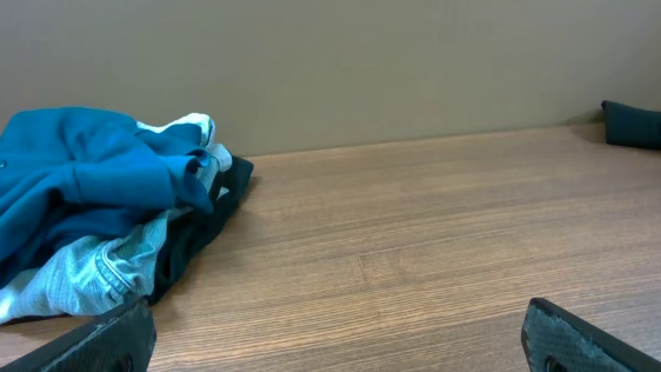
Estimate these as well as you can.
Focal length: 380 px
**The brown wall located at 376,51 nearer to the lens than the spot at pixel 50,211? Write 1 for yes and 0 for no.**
0

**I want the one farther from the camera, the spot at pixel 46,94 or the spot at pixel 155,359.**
the spot at pixel 46,94

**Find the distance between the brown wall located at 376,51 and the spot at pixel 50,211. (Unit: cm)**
approx. 44.9cm

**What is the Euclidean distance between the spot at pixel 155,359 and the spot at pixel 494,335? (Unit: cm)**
approx. 26.5cm

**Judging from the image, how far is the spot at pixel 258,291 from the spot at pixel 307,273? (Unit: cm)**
approx. 5.0cm

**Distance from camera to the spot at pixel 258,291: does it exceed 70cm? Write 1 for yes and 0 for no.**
0

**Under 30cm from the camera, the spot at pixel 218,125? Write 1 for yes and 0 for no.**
0

